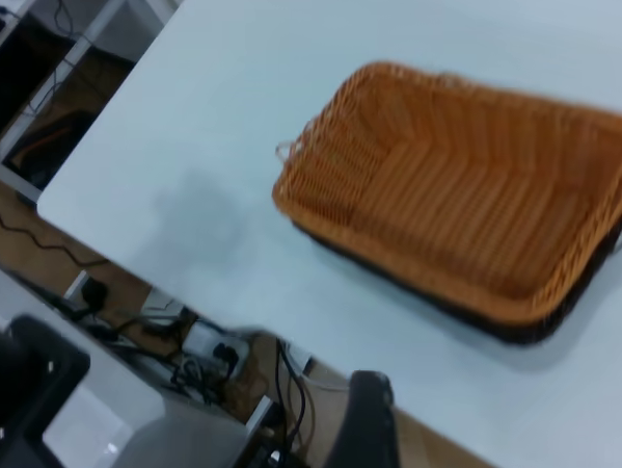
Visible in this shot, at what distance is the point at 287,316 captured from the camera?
2.384 feet

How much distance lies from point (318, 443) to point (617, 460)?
3.635 feet

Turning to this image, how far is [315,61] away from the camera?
0.867 meters

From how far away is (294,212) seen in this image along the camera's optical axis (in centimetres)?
62.2

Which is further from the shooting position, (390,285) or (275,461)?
(275,461)

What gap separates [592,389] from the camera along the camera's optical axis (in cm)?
57.3

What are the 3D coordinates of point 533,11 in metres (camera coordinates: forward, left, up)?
(0.761, -0.263, 0.263)

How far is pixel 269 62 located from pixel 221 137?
12.9 centimetres

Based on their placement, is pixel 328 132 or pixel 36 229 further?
pixel 36 229

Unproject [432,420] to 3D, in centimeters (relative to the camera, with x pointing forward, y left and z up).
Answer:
(61.7, -11.8, -18.2)

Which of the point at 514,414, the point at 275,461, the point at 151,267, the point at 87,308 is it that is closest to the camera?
the point at 514,414

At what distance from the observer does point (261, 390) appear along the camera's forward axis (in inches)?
66.70

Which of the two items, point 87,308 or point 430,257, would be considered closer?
point 430,257

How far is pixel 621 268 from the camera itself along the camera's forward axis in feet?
1.991

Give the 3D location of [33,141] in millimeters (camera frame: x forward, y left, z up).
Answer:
(2005, 874, 290)

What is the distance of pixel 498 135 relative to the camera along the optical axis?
0.623 meters

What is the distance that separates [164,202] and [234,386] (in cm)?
97.6

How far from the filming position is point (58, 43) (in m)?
1.746

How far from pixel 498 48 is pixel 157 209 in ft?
1.591

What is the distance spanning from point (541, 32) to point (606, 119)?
0.871 feet

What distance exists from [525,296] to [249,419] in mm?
1163

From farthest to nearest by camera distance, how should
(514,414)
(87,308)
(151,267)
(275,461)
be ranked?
(87,308) > (275,461) > (151,267) > (514,414)

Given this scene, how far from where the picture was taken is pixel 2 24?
1.527 meters
